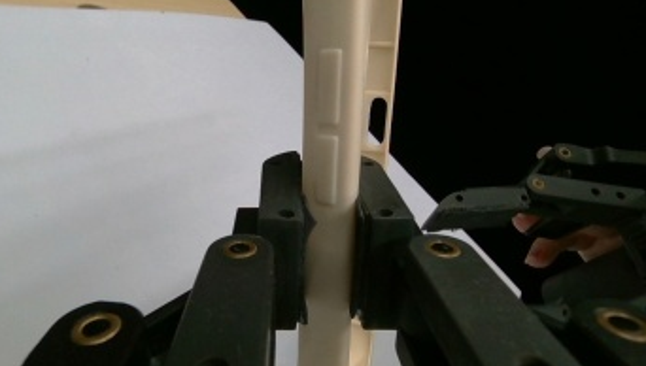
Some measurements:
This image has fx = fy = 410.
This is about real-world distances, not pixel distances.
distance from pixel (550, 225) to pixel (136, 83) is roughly 12.6 inches
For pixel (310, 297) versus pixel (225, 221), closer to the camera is pixel (310, 297).
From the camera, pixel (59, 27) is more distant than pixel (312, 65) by 9.8 inches.
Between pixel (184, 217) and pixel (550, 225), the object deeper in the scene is pixel (184, 217).
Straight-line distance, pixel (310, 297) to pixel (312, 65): 2.0 inches.
